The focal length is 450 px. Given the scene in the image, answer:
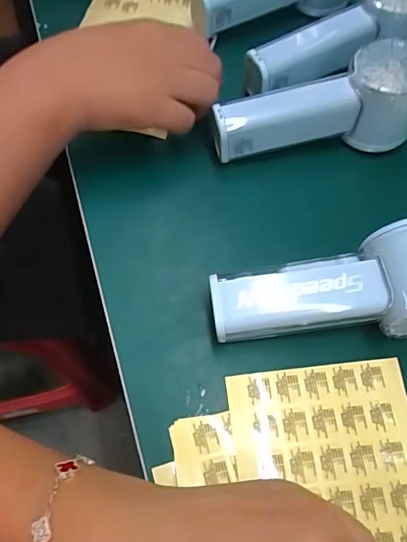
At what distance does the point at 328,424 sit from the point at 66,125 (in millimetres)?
243

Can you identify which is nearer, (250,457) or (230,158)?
(250,457)

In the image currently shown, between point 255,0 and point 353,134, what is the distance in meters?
0.145

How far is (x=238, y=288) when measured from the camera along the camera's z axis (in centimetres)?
26.4

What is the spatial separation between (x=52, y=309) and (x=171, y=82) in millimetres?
324

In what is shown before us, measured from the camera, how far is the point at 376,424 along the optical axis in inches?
9.94

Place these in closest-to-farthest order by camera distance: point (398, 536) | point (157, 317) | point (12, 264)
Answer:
point (398, 536) < point (157, 317) < point (12, 264)

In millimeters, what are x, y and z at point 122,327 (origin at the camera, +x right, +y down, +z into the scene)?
(-52, 37, 288)

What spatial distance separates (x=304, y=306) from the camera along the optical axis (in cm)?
25.8

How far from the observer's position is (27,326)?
20.84 inches

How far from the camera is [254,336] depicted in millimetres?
266

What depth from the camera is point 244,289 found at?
264 mm

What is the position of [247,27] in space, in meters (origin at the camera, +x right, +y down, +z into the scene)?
(0.038, -0.213, 0.404)

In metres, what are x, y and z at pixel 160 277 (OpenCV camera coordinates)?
(-0.029, 0.005, 0.300)

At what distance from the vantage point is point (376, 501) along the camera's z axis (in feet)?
0.772

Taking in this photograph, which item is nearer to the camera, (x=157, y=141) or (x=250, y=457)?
(x=250, y=457)

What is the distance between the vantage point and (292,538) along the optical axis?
0.167 meters

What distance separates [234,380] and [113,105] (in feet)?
0.624

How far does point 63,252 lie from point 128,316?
8.91 inches

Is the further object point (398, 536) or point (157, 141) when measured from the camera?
point (157, 141)

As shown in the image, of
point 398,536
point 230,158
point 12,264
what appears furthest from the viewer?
point 12,264

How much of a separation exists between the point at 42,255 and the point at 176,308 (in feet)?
0.805

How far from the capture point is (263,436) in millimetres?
250
